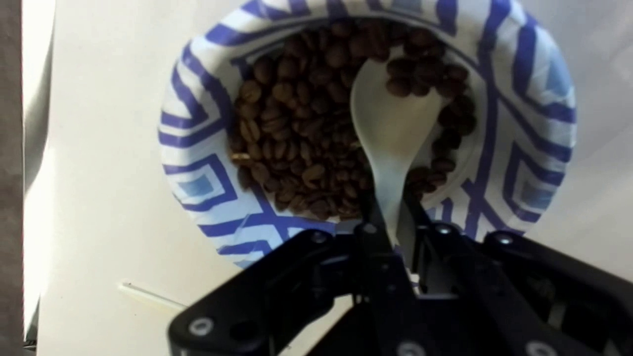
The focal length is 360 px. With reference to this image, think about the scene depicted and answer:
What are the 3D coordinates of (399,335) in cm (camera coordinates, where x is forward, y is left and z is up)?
(7.2, -1.6, -3.1)

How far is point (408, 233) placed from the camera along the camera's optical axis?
5.83 inches

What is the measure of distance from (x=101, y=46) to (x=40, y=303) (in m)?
0.26

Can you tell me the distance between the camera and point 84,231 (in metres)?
0.23

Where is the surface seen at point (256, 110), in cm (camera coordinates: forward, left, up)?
(15.4, 2.7, 2.9)

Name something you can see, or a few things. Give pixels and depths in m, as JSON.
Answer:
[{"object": "pale stick", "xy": [153, 294], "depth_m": 0.275}, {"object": "white spoon", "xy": [396, 119], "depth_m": 0.151}]

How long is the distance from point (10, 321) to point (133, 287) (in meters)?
2.72

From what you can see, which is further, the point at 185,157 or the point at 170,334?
the point at 185,157

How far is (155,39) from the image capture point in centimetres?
14.7

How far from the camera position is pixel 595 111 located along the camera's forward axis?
5.91 inches

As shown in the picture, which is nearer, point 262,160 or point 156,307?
point 262,160

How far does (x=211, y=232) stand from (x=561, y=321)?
5.30 inches

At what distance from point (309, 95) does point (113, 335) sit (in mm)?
309

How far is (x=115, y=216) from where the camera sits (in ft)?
0.72

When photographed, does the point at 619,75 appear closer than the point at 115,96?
Yes

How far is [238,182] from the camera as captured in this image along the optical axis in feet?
0.56

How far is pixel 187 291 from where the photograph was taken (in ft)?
0.89

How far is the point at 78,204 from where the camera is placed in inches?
8.47
